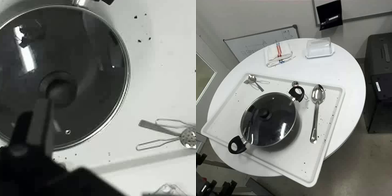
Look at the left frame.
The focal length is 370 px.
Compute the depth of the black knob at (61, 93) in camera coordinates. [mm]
Its depth is about 583 mm.
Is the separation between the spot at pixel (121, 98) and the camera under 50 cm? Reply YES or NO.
NO
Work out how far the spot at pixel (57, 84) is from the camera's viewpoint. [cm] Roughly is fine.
Its depth is about 58 cm.
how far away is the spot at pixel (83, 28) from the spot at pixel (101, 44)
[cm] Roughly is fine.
approx 4 cm
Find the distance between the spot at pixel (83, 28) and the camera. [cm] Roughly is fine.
Somewhere near 58 cm.
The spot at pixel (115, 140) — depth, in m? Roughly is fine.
The depth is 0.79 m.
